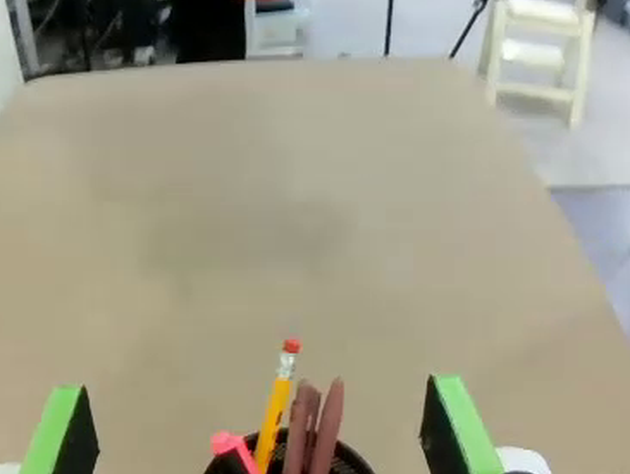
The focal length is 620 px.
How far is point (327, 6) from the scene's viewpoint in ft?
11.491

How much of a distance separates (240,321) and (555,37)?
10.057ft

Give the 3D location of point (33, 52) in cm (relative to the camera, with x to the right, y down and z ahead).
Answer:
(-137.0, -90.9, 276.4)

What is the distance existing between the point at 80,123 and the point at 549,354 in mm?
550

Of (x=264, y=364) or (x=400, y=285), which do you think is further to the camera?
(x=400, y=285)

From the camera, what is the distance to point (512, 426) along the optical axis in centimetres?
39.3

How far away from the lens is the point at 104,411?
397 millimetres

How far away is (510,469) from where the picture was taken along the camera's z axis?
0.106 m

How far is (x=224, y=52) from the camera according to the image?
1.864 m

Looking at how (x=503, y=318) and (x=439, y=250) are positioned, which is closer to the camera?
(x=503, y=318)

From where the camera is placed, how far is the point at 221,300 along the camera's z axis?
47.8 cm

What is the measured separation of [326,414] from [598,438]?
0.746 feet

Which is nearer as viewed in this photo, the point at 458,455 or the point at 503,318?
the point at 458,455

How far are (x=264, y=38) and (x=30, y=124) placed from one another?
250.1cm

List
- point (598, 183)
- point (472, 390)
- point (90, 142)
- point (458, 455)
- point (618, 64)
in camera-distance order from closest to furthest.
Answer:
point (458, 455), point (472, 390), point (90, 142), point (598, 183), point (618, 64)

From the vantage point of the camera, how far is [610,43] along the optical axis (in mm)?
3319

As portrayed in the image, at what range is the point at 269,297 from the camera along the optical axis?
0.482 m

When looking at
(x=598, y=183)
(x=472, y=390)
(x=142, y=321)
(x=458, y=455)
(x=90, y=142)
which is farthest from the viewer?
(x=598, y=183)

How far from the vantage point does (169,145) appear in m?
0.640

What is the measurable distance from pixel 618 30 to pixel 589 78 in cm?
93.8

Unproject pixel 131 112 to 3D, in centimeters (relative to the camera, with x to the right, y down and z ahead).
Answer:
(-21.1, -14.4, 69.2)

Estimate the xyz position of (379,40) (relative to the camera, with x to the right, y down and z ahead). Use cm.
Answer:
(34.7, -100.8, 312.0)

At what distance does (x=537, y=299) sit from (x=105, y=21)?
105.65 inches
